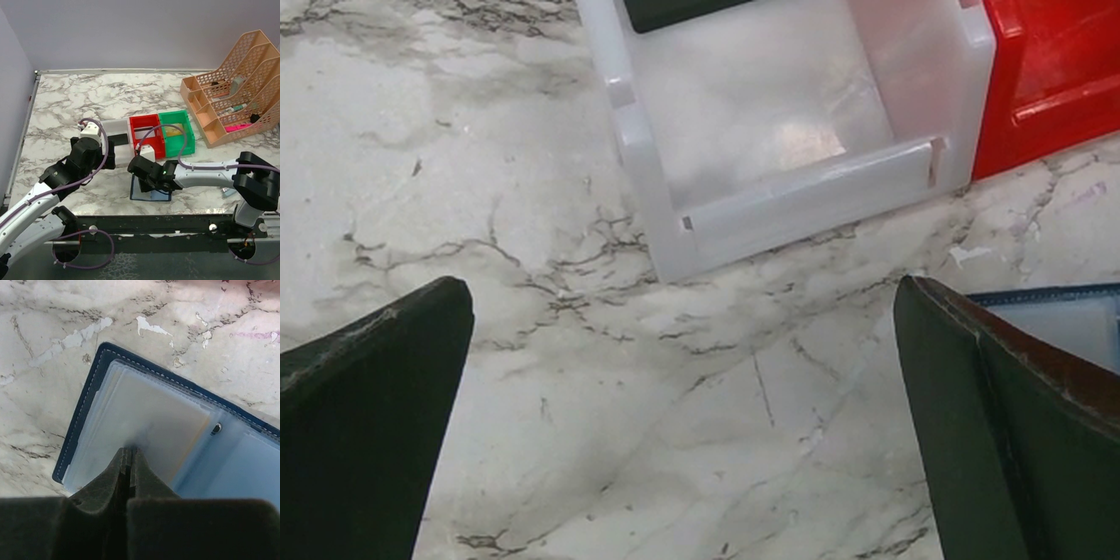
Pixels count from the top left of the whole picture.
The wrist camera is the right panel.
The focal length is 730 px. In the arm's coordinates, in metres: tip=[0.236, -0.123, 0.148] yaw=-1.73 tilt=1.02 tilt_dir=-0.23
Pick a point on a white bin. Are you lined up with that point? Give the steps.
White bin: at (793, 176)
Spot straight below the gripper: (659, 300)
Gap right in the image: about 0.043 m
Gap up in the image: about 0.040 m
Image right, in the arm's axes = (cos(yaw), sin(yaw)) = (cos(-1.73), sin(-1.73)) = (-0.159, -0.987)
Image up, in the arm's axes = (-sin(yaw), cos(yaw)) = (0.987, -0.159)
Move = gap right * image right + gap up * image up = 0.043 * (-0.159, -0.987) + 0.040 * (0.987, -0.159) = (0.033, -0.049) m
New position = tip + move = (0.236, -0.123) + (0.033, -0.049) = (0.269, -0.172) m
Length of the move = sqrt(0.033^2 + (-0.049)^2) = 0.059 m
Lined up (within 0.02 m)? 0.059 >= 0.02, so no
